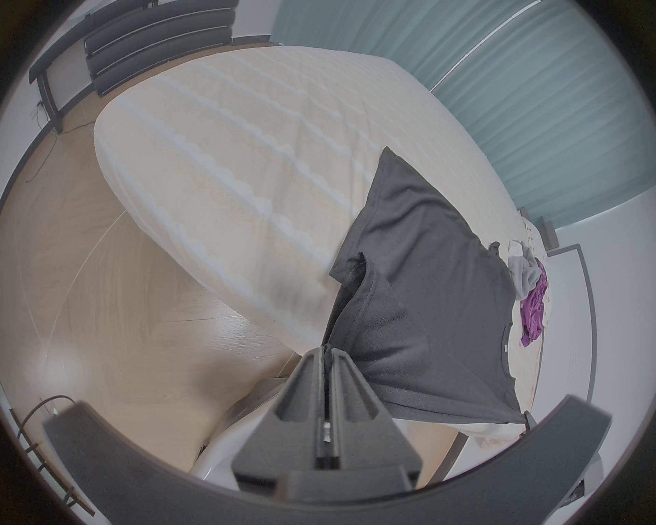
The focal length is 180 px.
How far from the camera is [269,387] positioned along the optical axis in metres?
0.34

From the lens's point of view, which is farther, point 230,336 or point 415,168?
point 230,336

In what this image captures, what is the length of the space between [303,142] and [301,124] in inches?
1.65

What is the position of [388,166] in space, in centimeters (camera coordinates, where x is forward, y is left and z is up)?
(26.2, -10.1, 15.9)

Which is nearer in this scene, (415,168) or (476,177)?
(415,168)

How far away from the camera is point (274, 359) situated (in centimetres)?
51.8

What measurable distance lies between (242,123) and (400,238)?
265 millimetres

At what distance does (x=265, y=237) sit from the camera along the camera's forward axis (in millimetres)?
168

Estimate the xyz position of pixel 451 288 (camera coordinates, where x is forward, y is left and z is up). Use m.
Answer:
(0.261, -0.210, -0.044)

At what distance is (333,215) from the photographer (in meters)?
0.20

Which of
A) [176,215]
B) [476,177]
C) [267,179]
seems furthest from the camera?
[476,177]

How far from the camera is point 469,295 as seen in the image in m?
0.28

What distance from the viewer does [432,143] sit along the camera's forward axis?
15.87 inches

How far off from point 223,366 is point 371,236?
1.855 ft

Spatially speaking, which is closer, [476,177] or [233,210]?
[233,210]

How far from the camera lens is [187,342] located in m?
0.42

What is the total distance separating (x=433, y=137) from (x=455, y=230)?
34.2cm

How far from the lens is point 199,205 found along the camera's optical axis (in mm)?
147

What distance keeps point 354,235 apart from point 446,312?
7.72 inches

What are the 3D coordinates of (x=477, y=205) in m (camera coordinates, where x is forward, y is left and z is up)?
(0.428, -0.460, 0.177)

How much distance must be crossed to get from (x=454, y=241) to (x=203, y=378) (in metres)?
0.75

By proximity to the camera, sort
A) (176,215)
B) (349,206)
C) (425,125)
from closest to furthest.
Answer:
(176,215) → (349,206) → (425,125)

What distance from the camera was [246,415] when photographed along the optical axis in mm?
279
